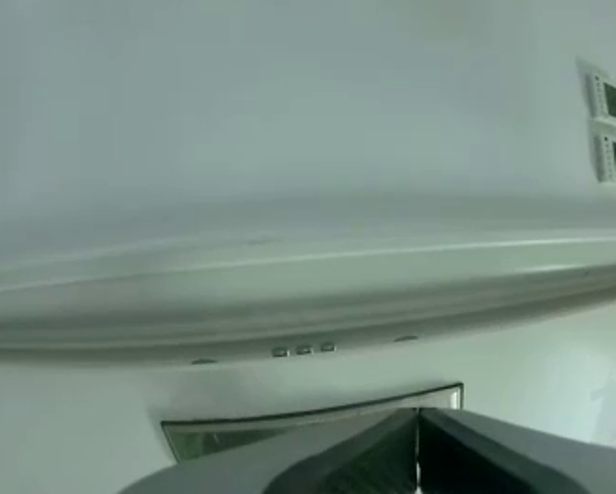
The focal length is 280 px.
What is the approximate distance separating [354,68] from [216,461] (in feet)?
1.29

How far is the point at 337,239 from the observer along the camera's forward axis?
1.047 feet

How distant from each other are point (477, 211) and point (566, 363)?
0.862ft

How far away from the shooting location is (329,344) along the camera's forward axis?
0.30 meters

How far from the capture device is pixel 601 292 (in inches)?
11.01

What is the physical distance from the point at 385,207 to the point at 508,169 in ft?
0.61

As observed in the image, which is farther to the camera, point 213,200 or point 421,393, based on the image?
point 213,200

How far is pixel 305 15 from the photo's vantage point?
33.7cm

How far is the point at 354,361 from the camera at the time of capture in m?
0.28

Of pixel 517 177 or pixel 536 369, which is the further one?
pixel 517 177

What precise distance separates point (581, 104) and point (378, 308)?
1.595 ft

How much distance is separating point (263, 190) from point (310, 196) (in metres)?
0.05

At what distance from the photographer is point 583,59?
0.986 ft

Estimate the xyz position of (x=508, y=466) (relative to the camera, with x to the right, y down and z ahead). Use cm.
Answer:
(4.5, 5.6, 4.6)

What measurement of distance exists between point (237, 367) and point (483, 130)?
1.373 ft

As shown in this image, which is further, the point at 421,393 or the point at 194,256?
the point at 194,256

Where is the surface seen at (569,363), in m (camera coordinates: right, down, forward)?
(0.359, 0.170, 0.265)

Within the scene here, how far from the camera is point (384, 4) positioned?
329 mm

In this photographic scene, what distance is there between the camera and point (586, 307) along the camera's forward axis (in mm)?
263

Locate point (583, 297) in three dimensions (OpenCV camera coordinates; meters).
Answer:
(0.394, 0.073, 0.280)

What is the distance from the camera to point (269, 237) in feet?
1.08
